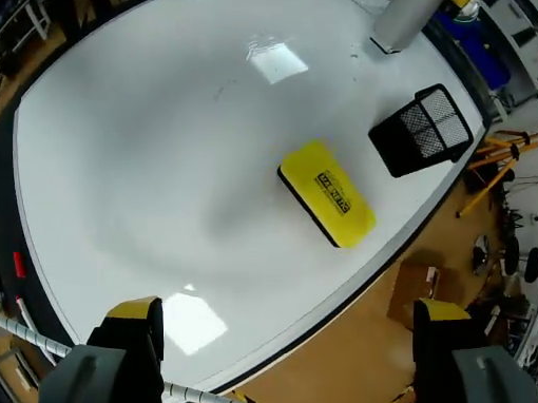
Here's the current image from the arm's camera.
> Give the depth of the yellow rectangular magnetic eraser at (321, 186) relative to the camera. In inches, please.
8.3
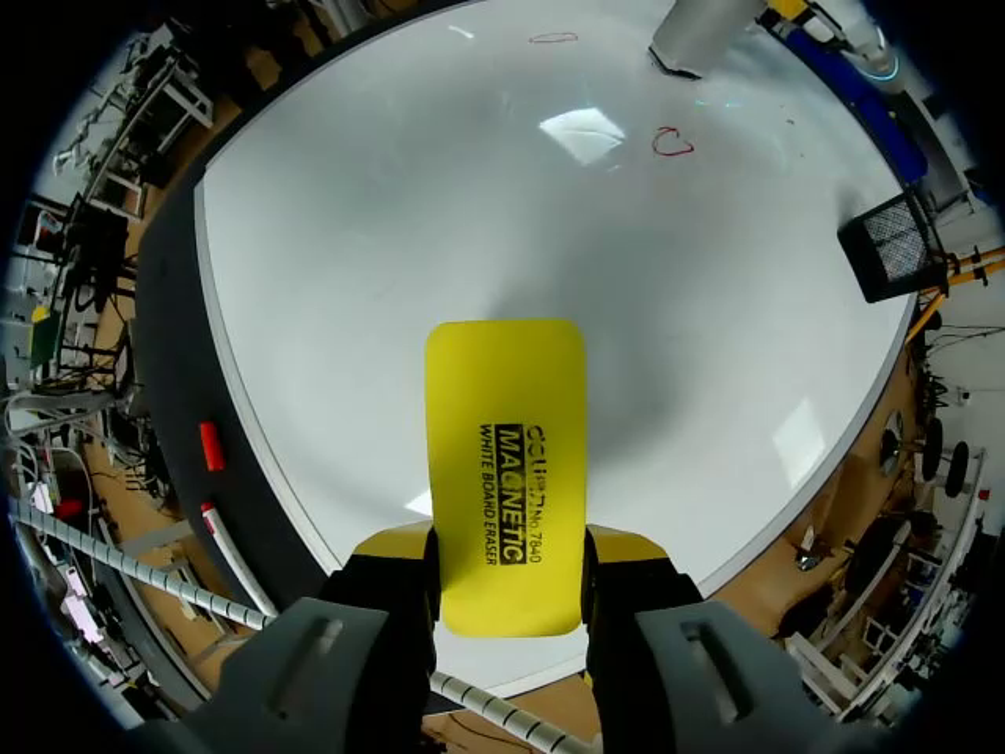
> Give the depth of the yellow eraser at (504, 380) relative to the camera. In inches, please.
3.6
